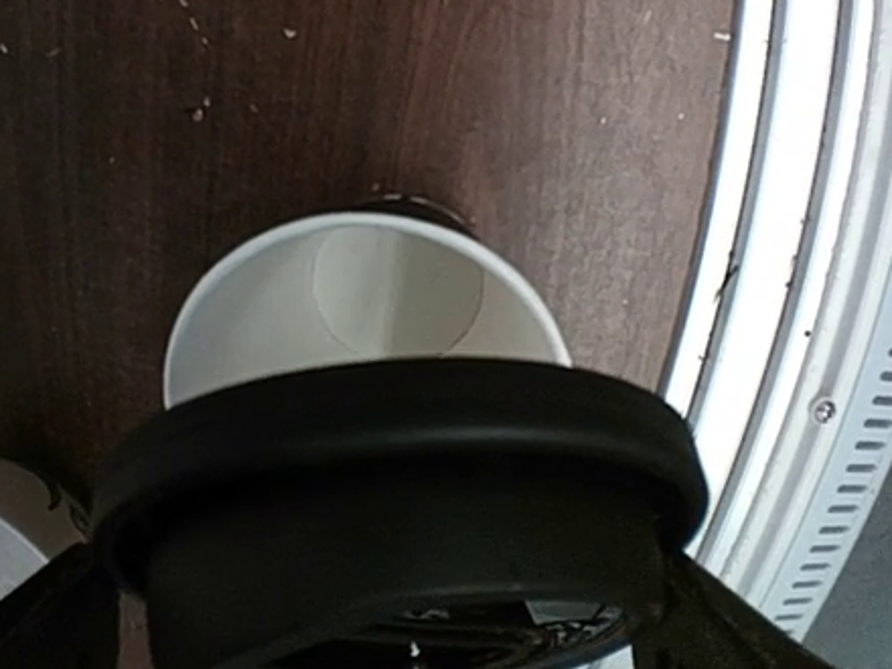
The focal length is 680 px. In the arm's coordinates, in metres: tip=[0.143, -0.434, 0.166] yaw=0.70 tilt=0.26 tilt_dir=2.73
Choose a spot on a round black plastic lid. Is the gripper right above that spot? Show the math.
Round black plastic lid: pixel (392, 483)
Going straight down, the gripper lands at: (428, 306)
Offset right in the picture ≈ 0.005 m (as if seen from straight overhead; perspective puts the point's pixel left of the landing spot)
Offset up in the picture ≈ 0.037 m (as if seen from straight overhead; perspective puts the point's pixel below the landing spot)
Picture right, in the arm's axes = (cos(yaw), sin(yaw)) = (cos(0.70), sin(0.70)) = (0.765, 0.644)
Picture up, in the arm's axes = (-sin(yaw), cos(yaw)) = (-0.644, 0.765)
Move = offset right × picture right + offset up × picture up = 0.005 × (0.765, 0.644) + 0.037 × (-0.644, 0.765) = (-0.020, 0.032) m
New position = tip + move = (0.143, -0.434) + (-0.020, 0.032) = (0.123, -0.402) m
Length of the move = √((-0.020)² + 0.032²) = 0.038 m
Lined up (within 0.02 m)? 0.038 ≥ 0.02, so no
